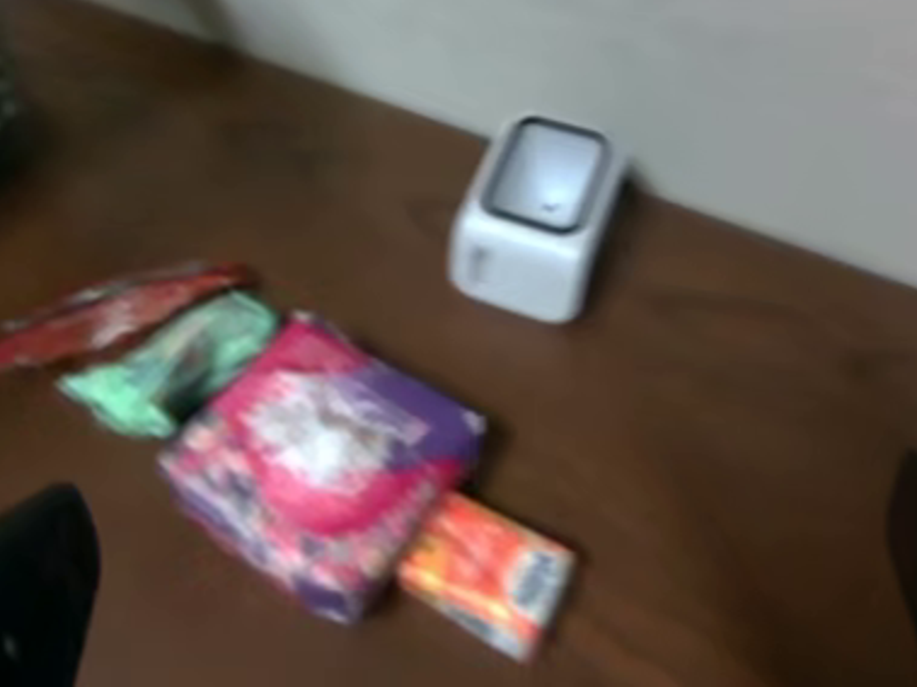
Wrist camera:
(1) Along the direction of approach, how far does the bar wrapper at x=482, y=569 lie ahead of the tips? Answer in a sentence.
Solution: Looking down the gripper's axis, the fingertips are behind the bar wrapper at x=482, y=569 by 0.209 m.
